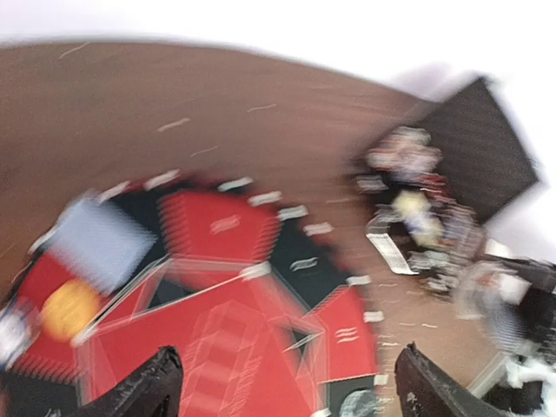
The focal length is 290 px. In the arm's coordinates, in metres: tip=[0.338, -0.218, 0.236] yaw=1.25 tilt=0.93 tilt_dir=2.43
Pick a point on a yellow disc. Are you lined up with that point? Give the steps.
Yellow disc: at (72, 306)
Spot straight below the gripper: (194, 340)
Error right in the image ≈ -0.132 m
Error up in the image ≈ 0.018 m
Image right, in the arm's axes = (cos(yaw), sin(yaw)) = (cos(1.25), sin(1.25)) = (0.315, 0.949)
Image up, in the arm's axes = (-sin(yaw), cos(yaw)) = (-0.949, 0.315)
Move = error right × image right + error up × image up = -0.132 × (0.315, 0.949) + 0.018 × (-0.949, 0.315) = (-0.059, -0.120) m
New position = tip + move = (0.338, -0.218) + (-0.059, -0.120) = (0.279, -0.338) m
Length of the move = √((-0.059)² + (-0.120)²) = 0.134 m
Lined up (within 0.02 m)? 0.134 ≥ 0.02, so no
